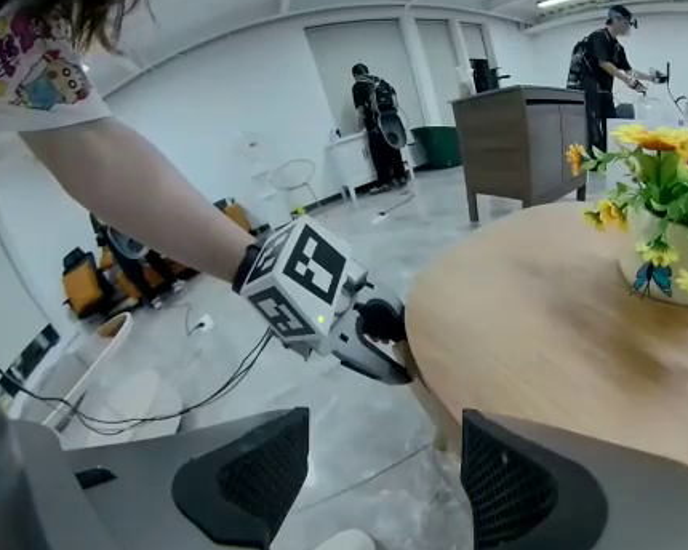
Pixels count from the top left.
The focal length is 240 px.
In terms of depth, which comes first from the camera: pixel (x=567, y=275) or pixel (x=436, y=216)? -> pixel (x=567, y=275)
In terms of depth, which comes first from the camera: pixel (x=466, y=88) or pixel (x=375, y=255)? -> pixel (x=375, y=255)
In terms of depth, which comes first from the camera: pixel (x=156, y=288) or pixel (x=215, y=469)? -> pixel (x=215, y=469)
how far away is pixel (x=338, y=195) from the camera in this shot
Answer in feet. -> 11.6
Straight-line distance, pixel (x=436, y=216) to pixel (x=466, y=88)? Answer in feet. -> 11.4
